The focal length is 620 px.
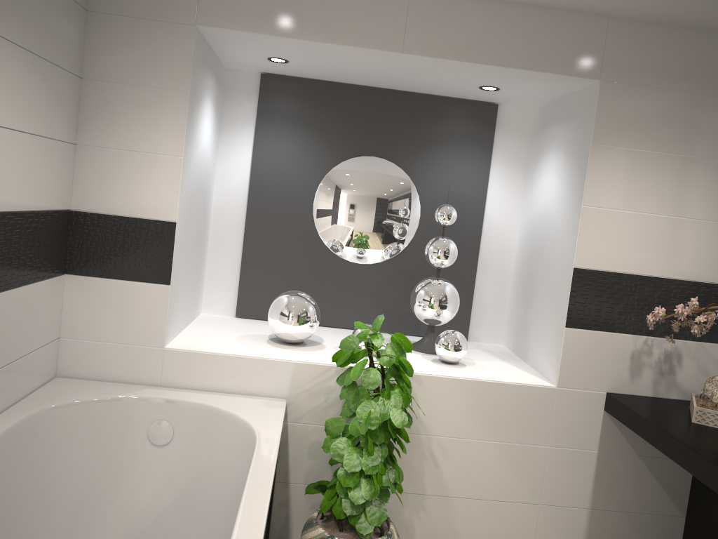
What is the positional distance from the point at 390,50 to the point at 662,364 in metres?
1.90

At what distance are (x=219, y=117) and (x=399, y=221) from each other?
1160 millimetres

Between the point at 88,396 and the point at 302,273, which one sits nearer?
the point at 88,396

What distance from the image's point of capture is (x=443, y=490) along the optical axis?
286 centimetres

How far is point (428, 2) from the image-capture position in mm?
2694

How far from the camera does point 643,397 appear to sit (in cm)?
286

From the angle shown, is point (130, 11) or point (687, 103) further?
point (687, 103)

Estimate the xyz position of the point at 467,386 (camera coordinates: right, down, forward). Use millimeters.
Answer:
(494, 625, 2833)

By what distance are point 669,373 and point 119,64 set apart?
111 inches

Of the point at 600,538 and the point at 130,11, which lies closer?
the point at 130,11

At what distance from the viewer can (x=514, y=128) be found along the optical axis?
11.8ft

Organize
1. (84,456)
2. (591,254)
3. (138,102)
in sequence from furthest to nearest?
(591,254) → (138,102) → (84,456)

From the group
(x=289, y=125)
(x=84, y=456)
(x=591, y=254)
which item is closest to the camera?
(x=84, y=456)

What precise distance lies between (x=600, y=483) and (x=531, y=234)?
1.30 m

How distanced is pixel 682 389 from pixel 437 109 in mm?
1915

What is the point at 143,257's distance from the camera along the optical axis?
2.70 m

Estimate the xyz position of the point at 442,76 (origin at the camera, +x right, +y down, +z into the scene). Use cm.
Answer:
(41, -85, 306)

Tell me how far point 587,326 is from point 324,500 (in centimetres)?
140

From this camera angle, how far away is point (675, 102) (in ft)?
9.16

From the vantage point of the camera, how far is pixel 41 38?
224 cm

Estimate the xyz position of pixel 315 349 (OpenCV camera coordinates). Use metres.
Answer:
(-0.21, 0.49, 3.04)

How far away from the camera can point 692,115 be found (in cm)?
280

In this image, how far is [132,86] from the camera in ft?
8.67
